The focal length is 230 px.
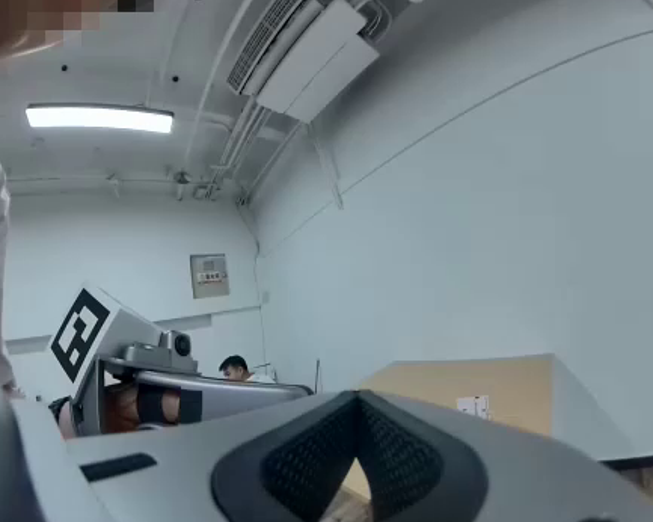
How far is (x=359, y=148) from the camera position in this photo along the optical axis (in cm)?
171.2

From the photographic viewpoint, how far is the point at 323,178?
205.0 cm

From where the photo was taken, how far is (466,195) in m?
1.084

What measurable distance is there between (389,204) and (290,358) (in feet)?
6.814

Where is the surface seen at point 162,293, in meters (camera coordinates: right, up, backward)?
(-1.972, -0.345, -2.444)

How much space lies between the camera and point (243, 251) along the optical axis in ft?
10.418

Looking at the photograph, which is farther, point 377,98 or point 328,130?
point 328,130

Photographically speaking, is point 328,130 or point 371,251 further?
point 328,130

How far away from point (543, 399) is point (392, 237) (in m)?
1.200

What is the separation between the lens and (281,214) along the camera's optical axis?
8.696 ft

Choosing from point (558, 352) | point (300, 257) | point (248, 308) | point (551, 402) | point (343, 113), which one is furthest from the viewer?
point (248, 308)

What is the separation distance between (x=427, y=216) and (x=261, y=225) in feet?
7.699

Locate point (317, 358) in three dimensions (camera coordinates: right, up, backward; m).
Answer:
(-0.103, -0.962, -2.140)

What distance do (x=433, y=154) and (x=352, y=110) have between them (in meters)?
0.944

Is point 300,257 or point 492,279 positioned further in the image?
point 300,257

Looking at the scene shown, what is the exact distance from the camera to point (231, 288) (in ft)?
9.631

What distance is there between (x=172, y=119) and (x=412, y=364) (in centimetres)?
271.1

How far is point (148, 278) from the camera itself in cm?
240.2

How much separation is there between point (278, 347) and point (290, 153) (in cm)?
236.2

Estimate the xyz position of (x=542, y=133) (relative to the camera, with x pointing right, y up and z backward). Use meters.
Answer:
(1.002, 0.652, -0.748)

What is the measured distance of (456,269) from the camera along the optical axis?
1.130m

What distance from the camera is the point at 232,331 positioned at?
2789mm

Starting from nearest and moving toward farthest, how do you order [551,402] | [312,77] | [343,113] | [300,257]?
[551,402] < [312,77] < [343,113] < [300,257]
